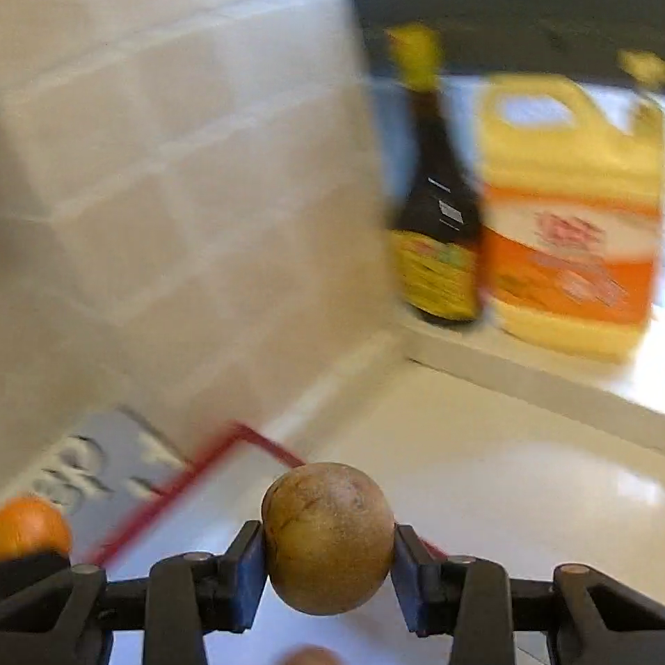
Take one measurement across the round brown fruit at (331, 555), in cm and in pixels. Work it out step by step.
Physical span ≈ 3.9 cm
Edge pixels: (322, 461), (338, 614)
Span in pixels = √((338 - 322)² + (614 - 461)²) = 154 px
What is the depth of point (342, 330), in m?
0.422
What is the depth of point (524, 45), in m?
0.270
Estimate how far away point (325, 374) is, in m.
0.429
